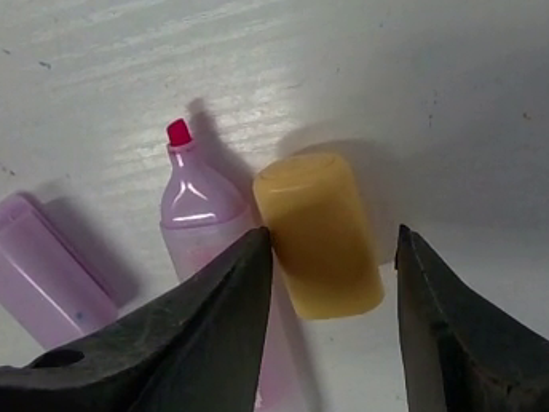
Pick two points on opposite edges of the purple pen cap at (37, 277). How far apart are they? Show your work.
Actual size ≈ 2.3 cm
Endpoints: (5, 306), (73, 248)
Apparent size = √((73 - 5)² + (306 - 248)²) = 89 px
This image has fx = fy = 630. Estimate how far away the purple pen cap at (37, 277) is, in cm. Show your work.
Depth = focal length × actual size / apparent size = 630 × 2.3 / 89 = 16.3 cm
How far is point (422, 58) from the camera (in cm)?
14.3
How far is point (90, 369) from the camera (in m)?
0.071
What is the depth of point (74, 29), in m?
0.150
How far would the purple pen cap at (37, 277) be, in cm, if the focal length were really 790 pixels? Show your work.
Depth = focal length × actual size / apparent size = 790 × 2.3 / 89 = 20.4 cm
